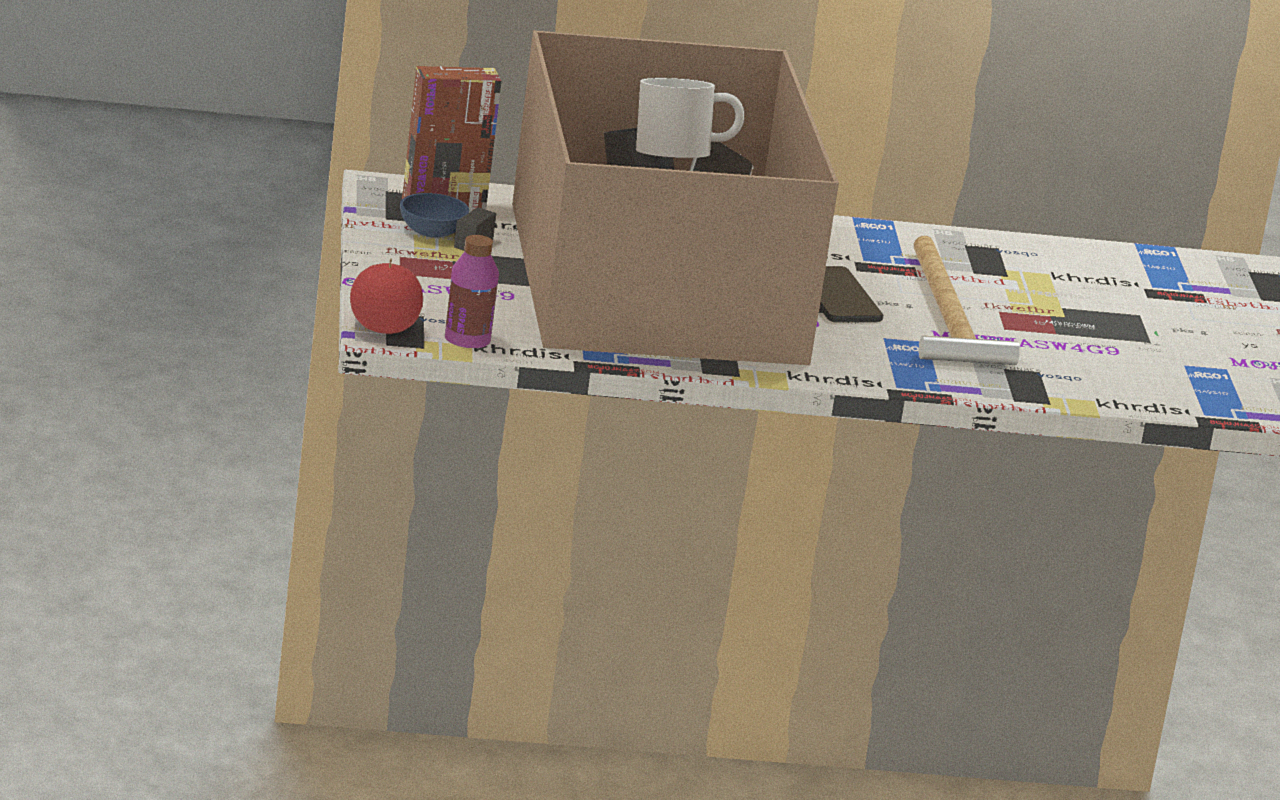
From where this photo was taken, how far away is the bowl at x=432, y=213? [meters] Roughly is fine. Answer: 4.9 meters
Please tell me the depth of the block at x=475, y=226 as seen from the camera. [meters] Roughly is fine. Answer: 4.8 meters
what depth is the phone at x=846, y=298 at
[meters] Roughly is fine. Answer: 4.8 meters
